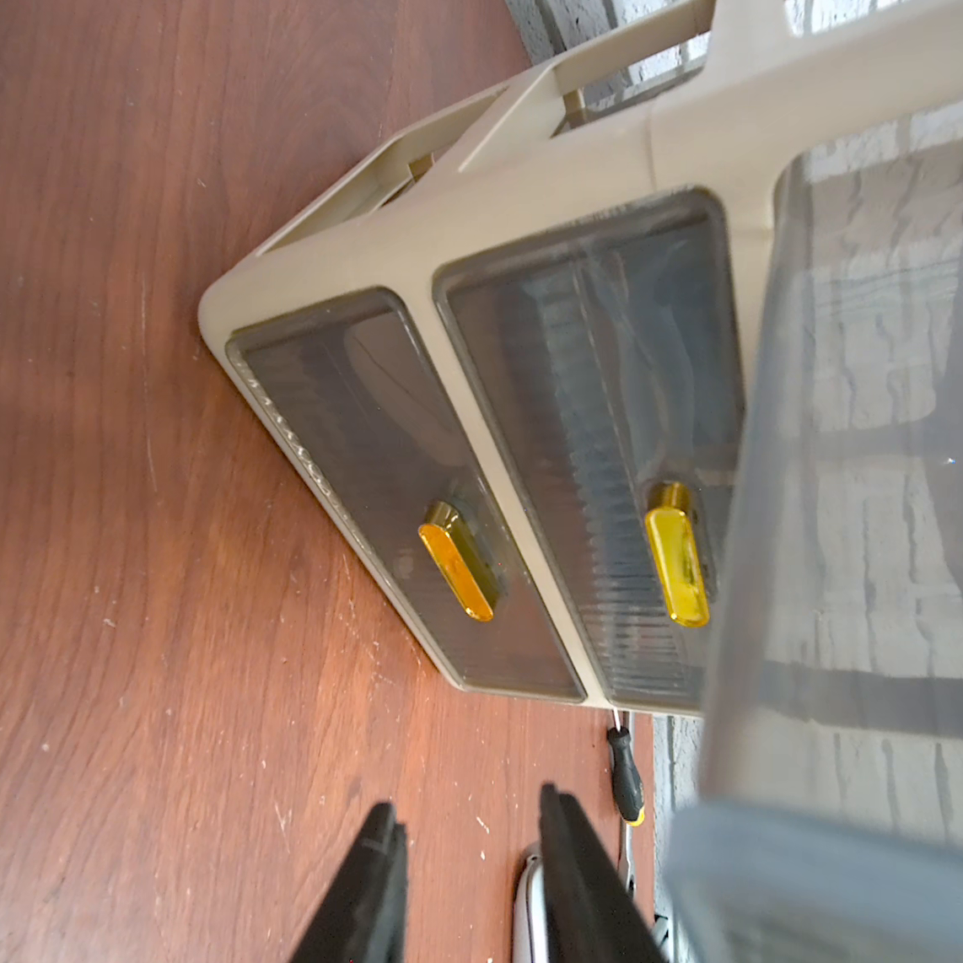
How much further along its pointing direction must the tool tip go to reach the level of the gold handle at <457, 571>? 0.101 m
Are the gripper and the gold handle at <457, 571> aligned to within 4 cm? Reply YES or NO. YES
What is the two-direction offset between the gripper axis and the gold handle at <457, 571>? 0.008 m left, then 0.024 m down
